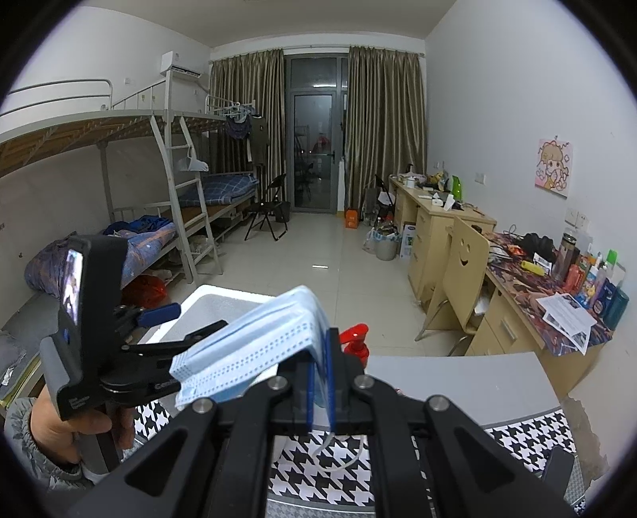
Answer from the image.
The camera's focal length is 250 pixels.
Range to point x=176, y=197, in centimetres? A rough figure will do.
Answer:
Point x=176, y=197 sits about 146 centimetres away.
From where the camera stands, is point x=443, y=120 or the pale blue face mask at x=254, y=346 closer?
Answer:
The pale blue face mask at x=254, y=346, it seems.
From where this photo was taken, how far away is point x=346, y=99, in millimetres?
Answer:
2886 millimetres.
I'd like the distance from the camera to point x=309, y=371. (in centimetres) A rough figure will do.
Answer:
That's 8 centimetres.
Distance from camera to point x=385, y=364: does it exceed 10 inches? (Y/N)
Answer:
Y
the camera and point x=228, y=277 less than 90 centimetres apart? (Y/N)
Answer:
N
